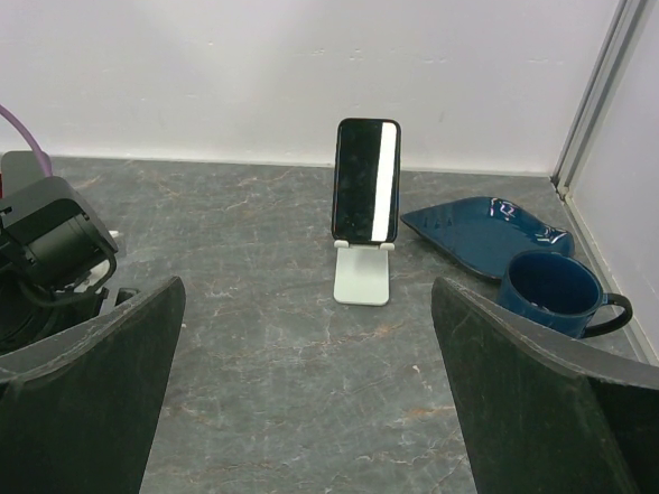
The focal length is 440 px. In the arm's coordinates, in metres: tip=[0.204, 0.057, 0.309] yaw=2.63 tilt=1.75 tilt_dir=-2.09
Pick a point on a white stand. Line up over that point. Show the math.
White stand: at (362, 264)
Spot straight below the gripper: below the picture
Offset right in the picture ~ 0.054 m
Offset up in the picture ~ 0.301 m
Picture right, in the arm's axes = (cos(yaw), sin(yaw)) = (cos(2.63), sin(2.63)) = (-0.872, 0.490)
Picture up, in the arm's axes = (-sin(yaw), cos(yaw)) = (-0.490, -0.872)
Move = offset right * picture right + offset up * picture up = 0.054 * (-0.872, 0.490) + 0.301 * (-0.490, -0.872) = (-0.195, -0.236) m
Target = tip + move = (0.204, 0.057) + (-0.195, -0.236) = (0.009, -0.179) m
Length of the move = sqrt((-0.195)**2 + (-0.236)**2) = 0.306 m
Lined up already (within 0.02 m)? 0.306 >= 0.02, so no
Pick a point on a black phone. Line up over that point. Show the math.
Black phone: at (364, 214)
Spot straight below the gripper: below the picture
Offset right in the picture ~ 0.054 m
Offset up in the picture ~ 0.293 m
Picture right, in the arm's axes = (cos(yaw), sin(yaw)) = (cos(2.63), sin(2.63)) = (-0.872, 0.490)
Picture up, in the arm's axes = (-sin(yaw), cos(yaw)) = (-0.490, -0.872)
Move = offset right * picture right + offset up * picture up = 0.054 * (-0.872, 0.490) + 0.293 * (-0.490, -0.872) = (-0.191, -0.229) m
Target = tip + move = (0.204, 0.057) + (-0.191, -0.229) = (0.013, -0.172) m
Length of the move = sqrt((-0.191)**2 + (-0.229)**2) = 0.298 m
Lined up already (within 0.02 m)? 0.298 >= 0.02, so no
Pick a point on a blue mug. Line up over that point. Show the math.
Blue mug: at (549, 289)
Spot straight below the gripper: below the picture
Offset right in the picture ~ 0.251 m
Offset up in the picture ~ 0.220 m
Picture right, in the arm's axes = (cos(yaw), sin(yaw)) = (cos(2.63), sin(2.63)) = (-0.872, 0.490)
Picture up, in the arm's axes = (-sin(yaw), cos(yaw)) = (-0.490, -0.872)
Move = offset right * picture right + offset up * picture up = 0.251 * (-0.872, 0.490) + 0.220 * (-0.490, -0.872) = (-0.327, -0.069) m
Target = tip + move = (0.204, 0.057) + (-0.327, -0.069) = (-0.123, -0.012) m
Length of the move = sqrt((-0.327)**2 + (-0.069)**2) = 0.334 m
Lined up already (within 0.02 m)? 0.334 >= 0.02, so no
